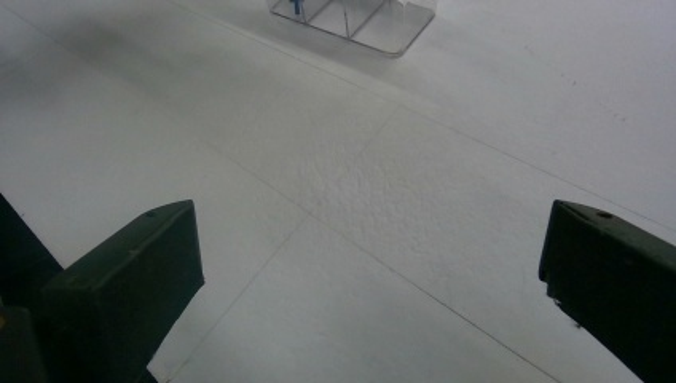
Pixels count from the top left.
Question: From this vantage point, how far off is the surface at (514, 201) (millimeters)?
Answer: 183

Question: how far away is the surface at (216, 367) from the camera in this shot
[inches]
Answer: 6.4

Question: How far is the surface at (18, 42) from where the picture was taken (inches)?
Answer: 12.5

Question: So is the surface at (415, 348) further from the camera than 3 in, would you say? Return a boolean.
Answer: True

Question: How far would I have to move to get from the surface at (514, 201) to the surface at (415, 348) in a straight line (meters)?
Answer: 0.092

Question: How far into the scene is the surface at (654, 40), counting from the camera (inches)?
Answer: 8.8

